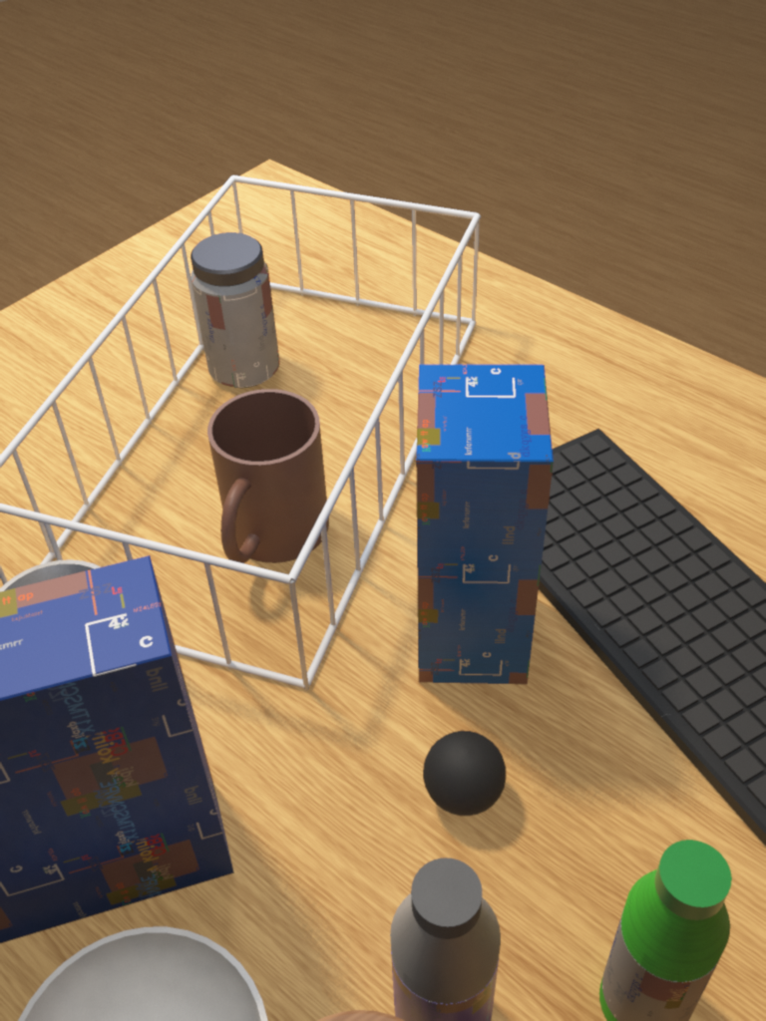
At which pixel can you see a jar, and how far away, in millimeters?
(234,309), 855 millimeters

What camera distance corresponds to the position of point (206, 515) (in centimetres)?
81.9

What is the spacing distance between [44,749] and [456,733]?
9.59 inches

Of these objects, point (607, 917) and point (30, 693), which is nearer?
point (30, 693)

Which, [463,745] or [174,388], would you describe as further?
[174,388]

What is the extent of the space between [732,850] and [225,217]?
77.4 cm

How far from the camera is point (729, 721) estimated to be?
0.67m

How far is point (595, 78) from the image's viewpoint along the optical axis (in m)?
3.11

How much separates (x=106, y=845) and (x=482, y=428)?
29.1 cm

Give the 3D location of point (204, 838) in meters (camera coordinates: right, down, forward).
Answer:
(-0.096, 0.176, 0.587)

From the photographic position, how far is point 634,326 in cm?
96.2

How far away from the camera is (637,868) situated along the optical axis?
62.0 centimetres

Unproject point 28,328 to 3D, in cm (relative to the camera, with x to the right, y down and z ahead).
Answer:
(-32.0, -16.4, 98.6)

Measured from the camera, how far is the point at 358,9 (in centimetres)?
349.1

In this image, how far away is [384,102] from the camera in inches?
120.15

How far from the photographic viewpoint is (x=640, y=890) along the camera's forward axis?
19.30 inches

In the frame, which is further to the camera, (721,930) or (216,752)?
(216,752)

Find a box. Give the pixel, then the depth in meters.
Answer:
(480, 518), 0.594 meters

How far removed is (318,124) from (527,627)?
2585mm
